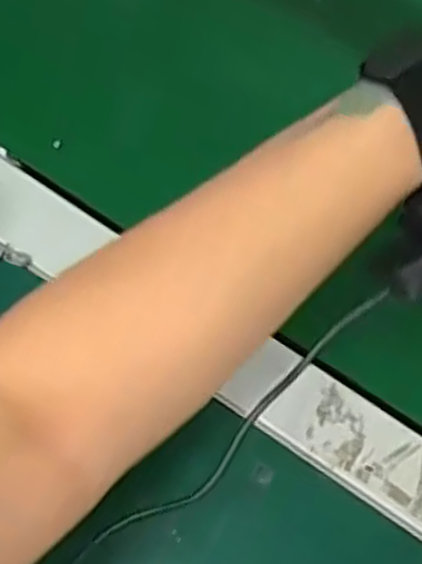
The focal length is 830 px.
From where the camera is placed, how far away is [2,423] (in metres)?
0.27

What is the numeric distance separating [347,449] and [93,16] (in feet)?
1.40

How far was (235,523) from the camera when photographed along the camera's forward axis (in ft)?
1.20

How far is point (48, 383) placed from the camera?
0.28 m

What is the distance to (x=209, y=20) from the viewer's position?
755mm

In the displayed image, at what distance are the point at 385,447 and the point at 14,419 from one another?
0.19 meters

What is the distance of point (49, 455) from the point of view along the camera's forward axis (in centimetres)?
28.2

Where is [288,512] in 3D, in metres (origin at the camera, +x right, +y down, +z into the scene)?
(0.036, 0.106, 0.371)

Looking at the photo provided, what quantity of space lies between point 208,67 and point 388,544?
0.52m

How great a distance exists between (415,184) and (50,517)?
0.18 m

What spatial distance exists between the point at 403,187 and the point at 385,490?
14.4 cm

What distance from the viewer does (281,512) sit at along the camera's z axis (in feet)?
1.22

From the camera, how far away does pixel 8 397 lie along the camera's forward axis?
0.28m

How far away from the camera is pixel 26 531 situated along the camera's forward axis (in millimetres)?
280

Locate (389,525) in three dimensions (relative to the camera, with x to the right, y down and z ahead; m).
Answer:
(0.083, 0.113, 0.373)

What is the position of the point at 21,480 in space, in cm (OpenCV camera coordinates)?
(-6.5, 6.8, 27.7)

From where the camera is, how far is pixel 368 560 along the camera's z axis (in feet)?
1.21
